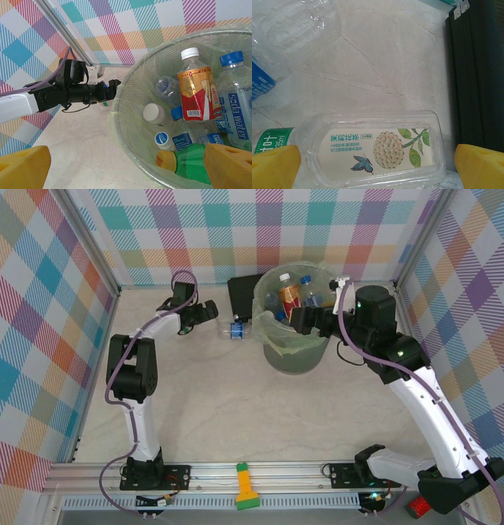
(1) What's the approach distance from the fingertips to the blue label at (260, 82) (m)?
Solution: 0.031
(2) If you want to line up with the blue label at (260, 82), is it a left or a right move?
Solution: left
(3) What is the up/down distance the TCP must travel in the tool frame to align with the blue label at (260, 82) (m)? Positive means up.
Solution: 0.034
